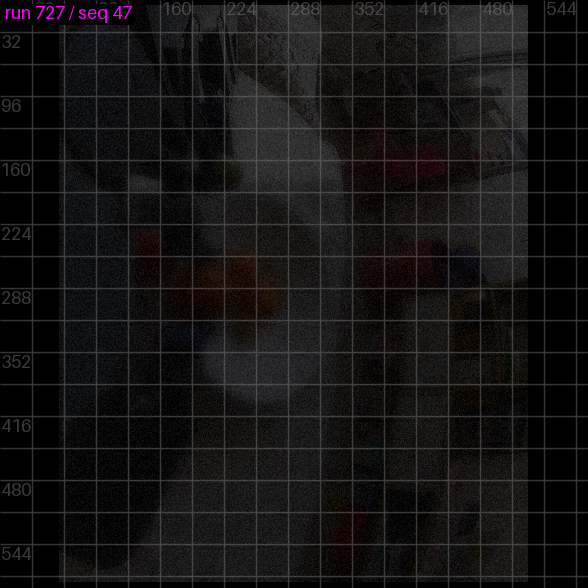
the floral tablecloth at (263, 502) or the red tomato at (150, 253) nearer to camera That's the red tomato.
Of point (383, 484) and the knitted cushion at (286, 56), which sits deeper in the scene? Point (383, 484) is deeper.
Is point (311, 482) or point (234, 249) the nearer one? Should be point (234, 249).
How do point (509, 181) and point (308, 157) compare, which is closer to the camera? It's point (308, 157).
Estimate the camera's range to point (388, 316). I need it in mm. Depth: 1297 mm.
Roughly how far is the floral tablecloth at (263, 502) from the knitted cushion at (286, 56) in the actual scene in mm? I get 681 mm.
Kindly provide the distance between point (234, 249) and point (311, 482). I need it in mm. roughly 345 mm
